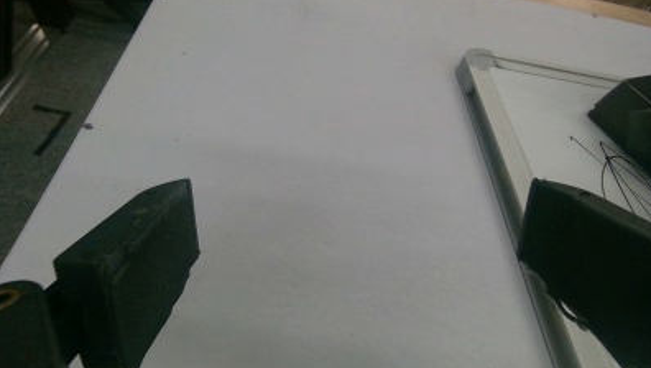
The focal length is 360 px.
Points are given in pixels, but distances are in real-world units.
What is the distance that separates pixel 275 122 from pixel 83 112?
1010 millimetres

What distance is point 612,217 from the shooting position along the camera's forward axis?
7.7 centimetres

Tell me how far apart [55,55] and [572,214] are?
4.534 ft

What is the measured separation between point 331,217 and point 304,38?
0.146 metres

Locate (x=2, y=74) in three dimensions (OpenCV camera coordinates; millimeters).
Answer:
(-872, -295, 949)

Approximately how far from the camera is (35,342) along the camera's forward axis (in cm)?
4.8

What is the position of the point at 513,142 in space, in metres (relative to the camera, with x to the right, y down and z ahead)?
(0.111, -0.025, 0.212)

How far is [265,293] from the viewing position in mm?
141

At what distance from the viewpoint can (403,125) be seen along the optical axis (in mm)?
219

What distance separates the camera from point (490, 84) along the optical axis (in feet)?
0.798

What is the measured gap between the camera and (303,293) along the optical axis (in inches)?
5.69

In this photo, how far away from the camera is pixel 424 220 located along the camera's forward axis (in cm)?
17.9

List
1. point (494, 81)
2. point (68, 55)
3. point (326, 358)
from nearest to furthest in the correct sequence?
1. point (326, 358)
2. point (494, 81)
3. point (68, 55)

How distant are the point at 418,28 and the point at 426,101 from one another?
0.305ft

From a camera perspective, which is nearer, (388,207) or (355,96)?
(388,207)

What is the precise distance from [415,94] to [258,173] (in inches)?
4.93

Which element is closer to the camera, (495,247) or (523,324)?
(523,324)

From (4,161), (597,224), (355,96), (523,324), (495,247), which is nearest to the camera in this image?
(597,224)

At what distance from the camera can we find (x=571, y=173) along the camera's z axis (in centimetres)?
21.7

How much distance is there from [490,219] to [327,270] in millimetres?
95

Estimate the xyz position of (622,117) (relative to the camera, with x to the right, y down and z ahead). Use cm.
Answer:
(18.9, -4.2, 22.8)

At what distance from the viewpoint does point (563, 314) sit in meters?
0.154
